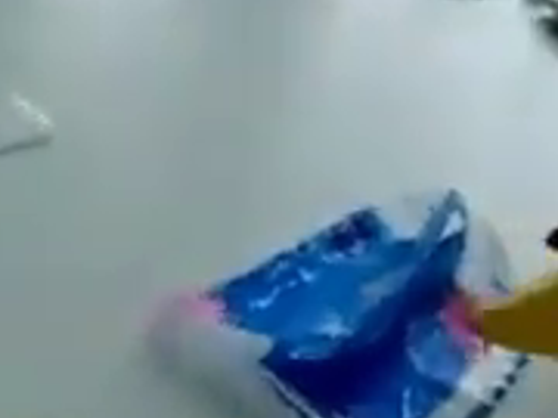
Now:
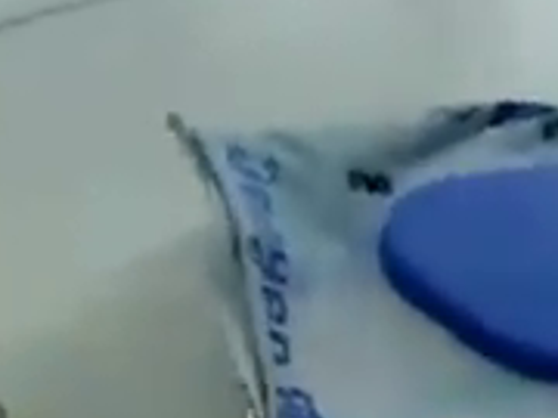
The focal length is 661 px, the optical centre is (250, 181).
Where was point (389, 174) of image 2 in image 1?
out of view
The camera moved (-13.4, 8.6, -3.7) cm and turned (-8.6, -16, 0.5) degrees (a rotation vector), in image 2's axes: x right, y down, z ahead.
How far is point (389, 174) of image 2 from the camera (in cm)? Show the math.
Match in image 1: out of view, so can't triangulate
Depth ≈ 18.5 cm
